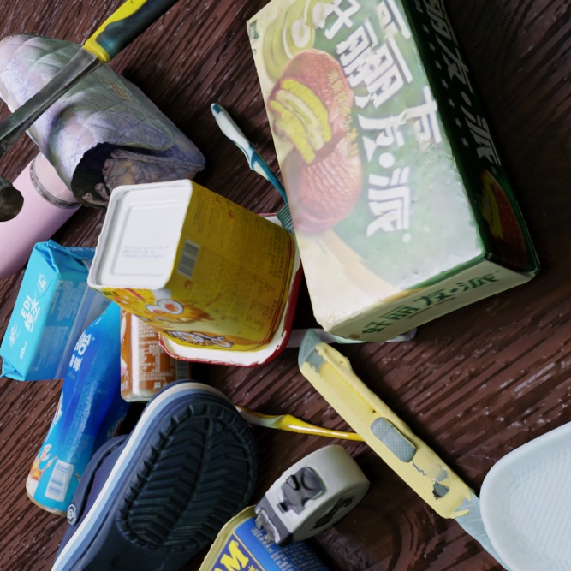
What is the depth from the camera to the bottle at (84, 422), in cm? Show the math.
Edges: (120, 308), (47, 511)
Real size parallel to the image plane ≈ 19.1 cm
Size in pixels = √((120 - 47)² + (511 - 308)²) = 216 px
Focal length ≈ 790 px
Distance = focal length × real size / size in pixels = 790 × 19.1 / 216 = 69.9 cm
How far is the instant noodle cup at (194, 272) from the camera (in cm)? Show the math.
Edges: (88, 275), (300, 275)
Real size parallel to the image plane ≈ 14.8 cm
Size in pixels = 300 - 88 = 212 px
Distance = focal length × real size / size in pixels = 790 × 14.8 / 212 = 55.2 cm
